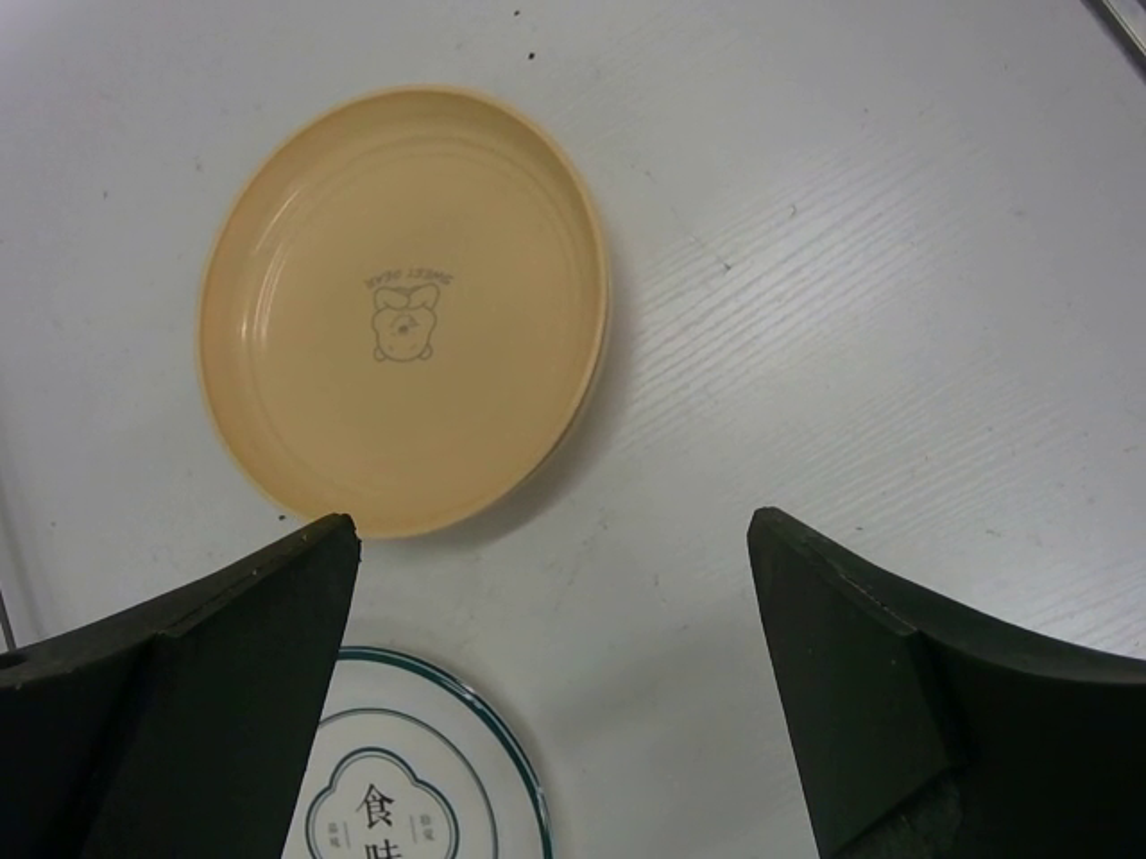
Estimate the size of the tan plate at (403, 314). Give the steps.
True span ≈ 19.5 cm
Edge pixels: (302, 515), (506, 108)
Span in pixels = √((506 − 302)² + (515 − 108)²) = 455 px
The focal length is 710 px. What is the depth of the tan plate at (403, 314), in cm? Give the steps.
Depth = focal length × true span ÷ span in pixels = 710 × 19.5 ÷ 455 = 30.4 cm
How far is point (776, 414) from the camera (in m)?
0.304
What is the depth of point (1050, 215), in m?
0.284
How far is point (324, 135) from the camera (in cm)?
31.8
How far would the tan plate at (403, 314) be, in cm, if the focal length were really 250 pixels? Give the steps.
Depth = focal length × true span ÷ span in pixels = 250 × 19.5 ÷ 455 = 10.7 cm
